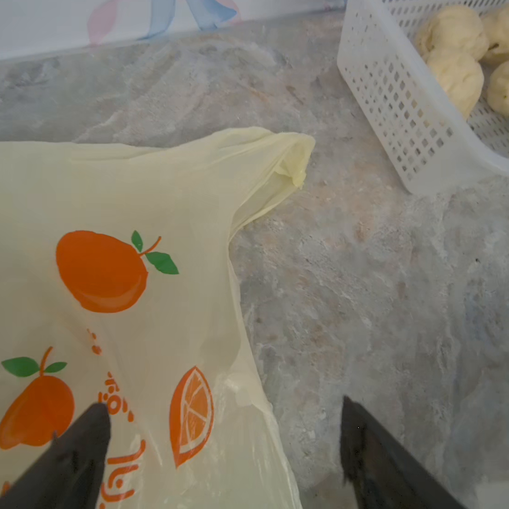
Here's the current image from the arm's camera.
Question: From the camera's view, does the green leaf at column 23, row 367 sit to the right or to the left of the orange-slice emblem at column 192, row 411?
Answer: Left.

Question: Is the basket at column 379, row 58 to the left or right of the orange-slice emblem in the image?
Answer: Right.

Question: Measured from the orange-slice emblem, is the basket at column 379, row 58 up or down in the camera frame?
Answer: Up.

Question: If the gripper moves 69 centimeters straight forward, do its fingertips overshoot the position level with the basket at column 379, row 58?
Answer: Yes.

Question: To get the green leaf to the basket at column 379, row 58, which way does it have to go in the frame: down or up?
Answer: Up.

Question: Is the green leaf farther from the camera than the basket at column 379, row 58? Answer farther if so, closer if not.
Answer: Closer.

